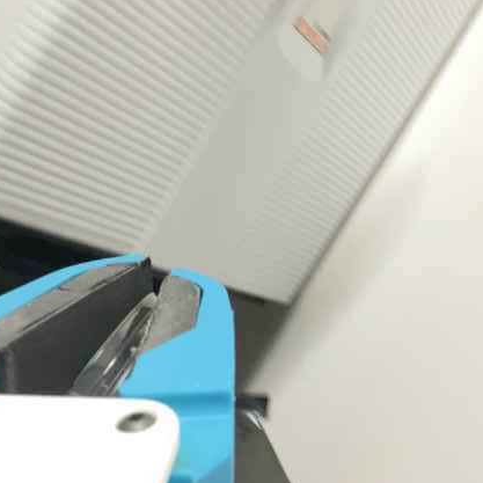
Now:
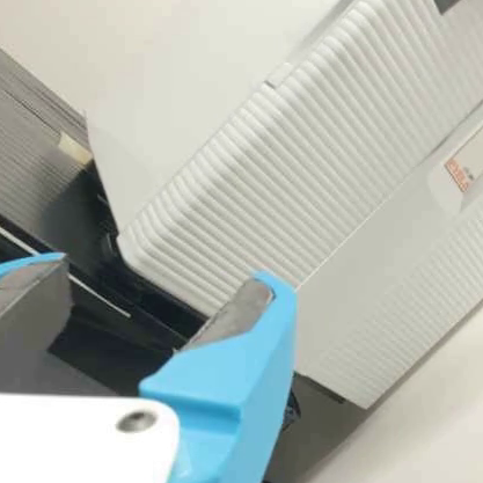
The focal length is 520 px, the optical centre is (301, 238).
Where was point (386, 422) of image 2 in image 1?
[307, 308]
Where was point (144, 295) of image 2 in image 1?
[7, 238]
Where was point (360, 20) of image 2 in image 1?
out of view
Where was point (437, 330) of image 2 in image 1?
[335, 208]
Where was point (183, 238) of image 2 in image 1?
[12, 157]
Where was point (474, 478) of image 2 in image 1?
[391, 335]
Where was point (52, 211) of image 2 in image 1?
out of view
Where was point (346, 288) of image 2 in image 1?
[224, 181]
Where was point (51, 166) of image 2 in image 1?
out of view
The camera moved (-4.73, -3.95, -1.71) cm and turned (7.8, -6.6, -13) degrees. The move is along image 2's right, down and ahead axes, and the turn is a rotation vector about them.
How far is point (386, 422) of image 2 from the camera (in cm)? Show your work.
Match in image 1: (307, 308)
Lens distortion: small
With the camera's turn undone = (307, 308) rotated by (-7.8, 6.6, 13) degrees = (343, 388)
Shift in x = 343 - 386 = -43 px
Pixels from centre = 343 - 301 = 42 px
Depth = (focal length * move right - pixels from centre * move ahead) / shift = (520 * (-4.73) - 42 * (-1.71)) / (-43) = (-2459.6 - (-71.82)) / (-43) = -2387.78 / (-43) = 55.5 cm
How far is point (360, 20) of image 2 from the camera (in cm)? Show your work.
Match in image 1: out of view, so can't triangulate
Depth ~ 34.9 cm
